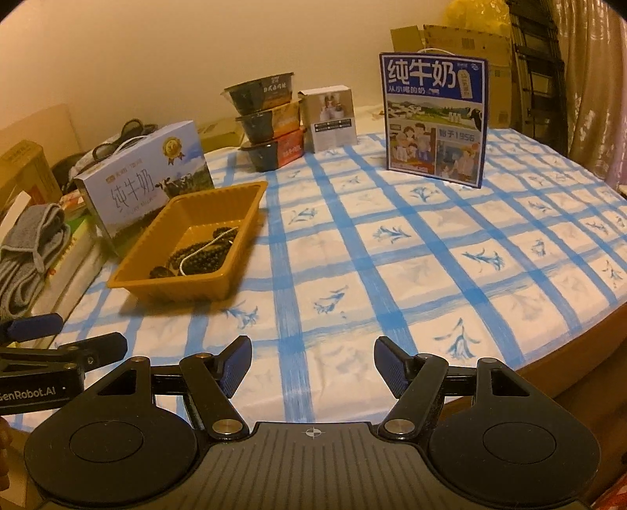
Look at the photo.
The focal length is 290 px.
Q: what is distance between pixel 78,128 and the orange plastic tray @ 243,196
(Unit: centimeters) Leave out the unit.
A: 136.5
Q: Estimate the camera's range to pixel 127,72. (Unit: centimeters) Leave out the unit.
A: 99.2
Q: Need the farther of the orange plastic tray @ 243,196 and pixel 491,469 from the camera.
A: orange plastic tray @ 243,196
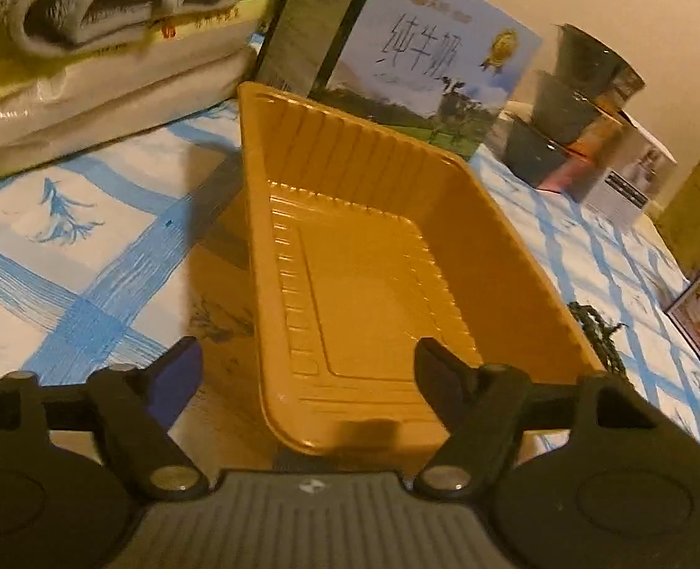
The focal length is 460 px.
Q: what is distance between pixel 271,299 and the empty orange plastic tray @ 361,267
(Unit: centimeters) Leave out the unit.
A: 15.8
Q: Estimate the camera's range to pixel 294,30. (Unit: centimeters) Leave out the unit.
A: 37.6
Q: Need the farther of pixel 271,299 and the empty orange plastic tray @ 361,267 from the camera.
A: empty orange plastic tray @ 361,267
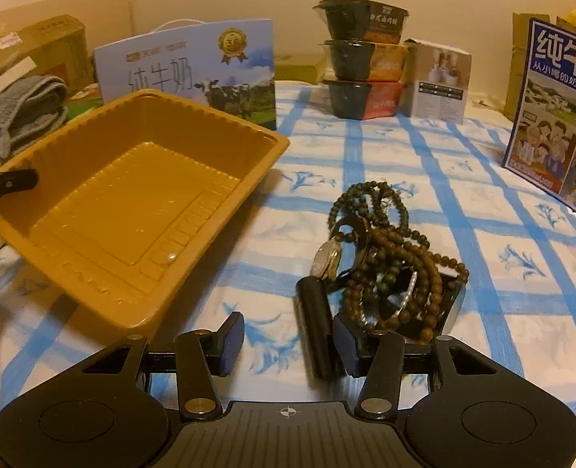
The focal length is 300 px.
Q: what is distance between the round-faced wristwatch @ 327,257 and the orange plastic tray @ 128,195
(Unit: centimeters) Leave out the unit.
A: 22.1
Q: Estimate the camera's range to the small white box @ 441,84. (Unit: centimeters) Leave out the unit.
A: 53.8
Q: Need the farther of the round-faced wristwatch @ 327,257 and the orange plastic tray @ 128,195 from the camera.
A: orange plastic tray
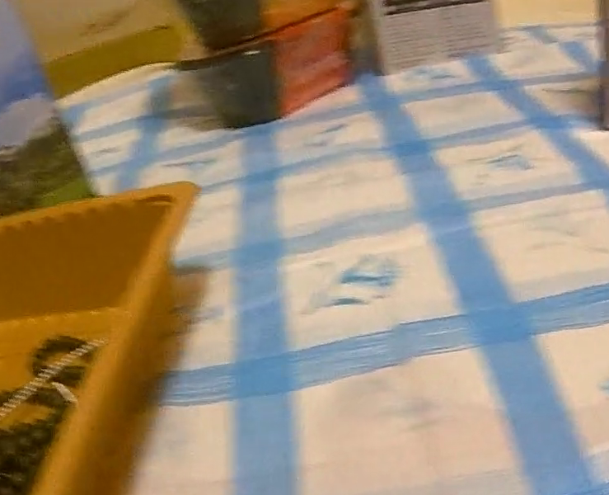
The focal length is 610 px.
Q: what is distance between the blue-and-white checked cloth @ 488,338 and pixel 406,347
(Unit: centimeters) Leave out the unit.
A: 3.9
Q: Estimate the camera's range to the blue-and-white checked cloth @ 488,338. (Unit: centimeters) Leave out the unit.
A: 27.4
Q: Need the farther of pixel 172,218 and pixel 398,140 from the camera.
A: pixel 398,140
